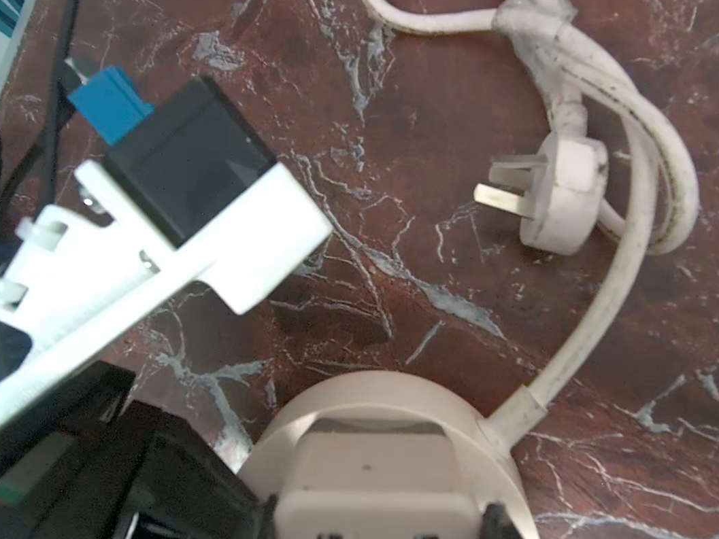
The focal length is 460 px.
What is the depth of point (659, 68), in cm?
17.1
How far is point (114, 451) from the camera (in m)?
0.10
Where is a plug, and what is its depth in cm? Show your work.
Location: (376, 512)
Edges: (275, 529), (479, 529)
Size in pixels = 479 − 275 = 204 px
Physical size ≈ 3.8 cm
Depth = focal length × physical size ÷ size in pixels = 460 × 3.8 ÷ 204 = 8.6 cm
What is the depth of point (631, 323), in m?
0.16
